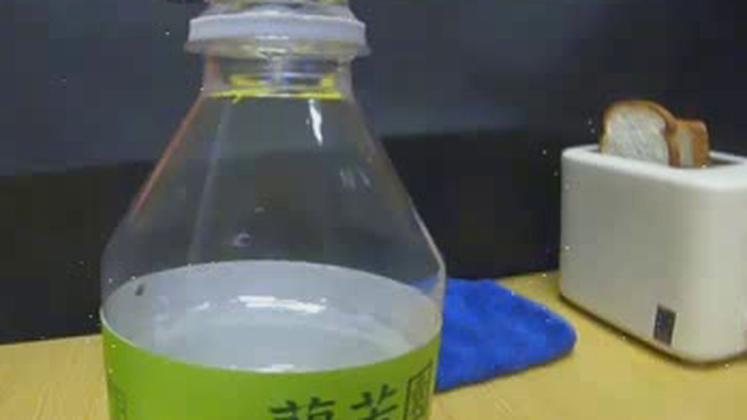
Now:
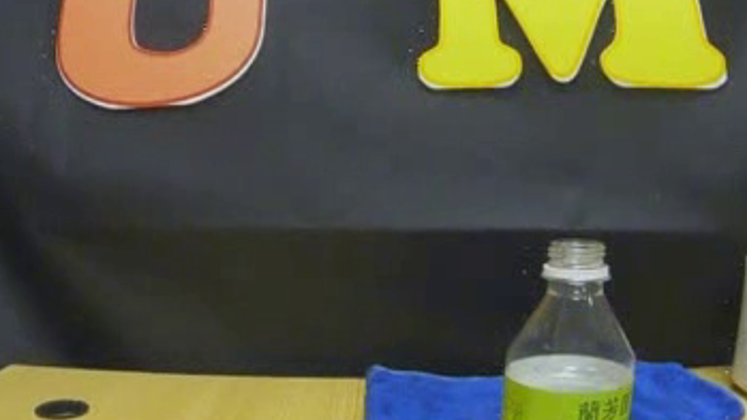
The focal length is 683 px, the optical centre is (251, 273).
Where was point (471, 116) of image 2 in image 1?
hidden
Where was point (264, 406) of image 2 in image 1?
[26, 380]
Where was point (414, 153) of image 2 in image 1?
[159, 71]
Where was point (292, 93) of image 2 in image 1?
[18, 22]
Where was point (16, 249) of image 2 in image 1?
out of view
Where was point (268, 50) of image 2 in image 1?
out of view
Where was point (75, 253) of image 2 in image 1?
out of view
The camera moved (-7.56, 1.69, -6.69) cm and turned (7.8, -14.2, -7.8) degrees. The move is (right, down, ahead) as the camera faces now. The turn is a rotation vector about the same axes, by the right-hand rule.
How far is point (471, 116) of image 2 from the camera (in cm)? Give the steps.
Match in image 1: hidden, so can't triangulate
Depth ≈ 61.6 cm
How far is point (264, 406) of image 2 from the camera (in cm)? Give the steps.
Match in image 1: (26, 380)
Lens distortion: too large to triangulate
Depth ≈ 58.8 cm
